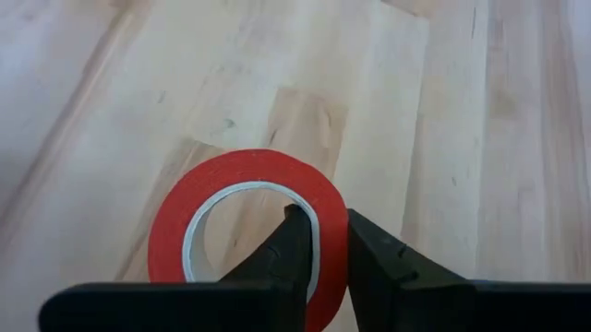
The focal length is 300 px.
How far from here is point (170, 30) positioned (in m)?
0.181

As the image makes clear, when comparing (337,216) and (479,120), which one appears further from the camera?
(479,120)

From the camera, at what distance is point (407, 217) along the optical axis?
0.568ft

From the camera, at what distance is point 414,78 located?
204 mm

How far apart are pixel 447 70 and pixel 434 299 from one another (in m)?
0.209

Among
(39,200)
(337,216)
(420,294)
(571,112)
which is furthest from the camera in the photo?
(571,112)

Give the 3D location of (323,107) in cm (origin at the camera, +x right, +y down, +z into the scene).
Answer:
(1.6, -3.8, 18.5)

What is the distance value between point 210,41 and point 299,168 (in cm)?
12.7

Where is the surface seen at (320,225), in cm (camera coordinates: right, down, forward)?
(0.7, 1.8, 9.6)

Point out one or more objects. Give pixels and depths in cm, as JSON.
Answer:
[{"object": "red tape roll", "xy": [242, 214], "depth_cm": 15.7}]

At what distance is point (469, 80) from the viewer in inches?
8.40

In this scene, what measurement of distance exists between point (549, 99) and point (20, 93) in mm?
341

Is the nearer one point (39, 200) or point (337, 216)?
point (337, 216)

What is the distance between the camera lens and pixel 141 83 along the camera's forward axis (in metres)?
0.168

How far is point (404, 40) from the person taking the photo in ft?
0.700

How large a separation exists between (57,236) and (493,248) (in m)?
0.233

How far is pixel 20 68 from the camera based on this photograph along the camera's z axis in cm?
15.8

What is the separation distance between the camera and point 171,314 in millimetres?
36
